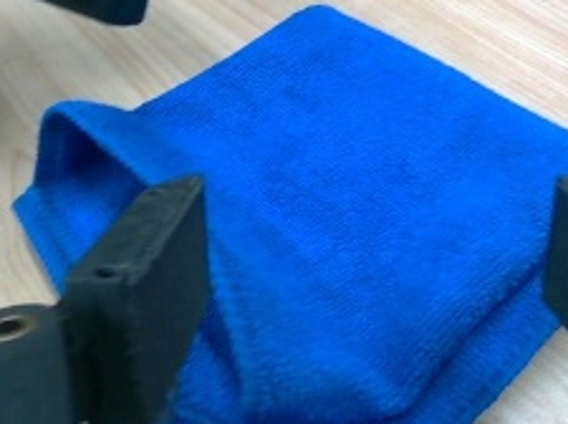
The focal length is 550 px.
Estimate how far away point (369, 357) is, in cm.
13.8
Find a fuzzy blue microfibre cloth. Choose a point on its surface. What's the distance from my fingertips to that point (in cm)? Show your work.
Where the fingertips would meet: at (373, 208), depth ~ 11.2 cm
Fuzzy blue microfibre cloth: at (352, 215), depth ~ 16.9 cm
Ahead = object depth - fingertip depth = 16.9 - 11.2 = 5.7 cm
Right of the fingertips ~ -0.2 cm
Down from the fingertips ~ 0.6 cm
Distance = sqrt(ahead**2 + right**2 + down**2) = sqrt(5.7**2 + (-0.2)**2 + 0.6**2) = 5.7 cm
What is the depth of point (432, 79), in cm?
19.1
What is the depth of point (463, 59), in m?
0.236
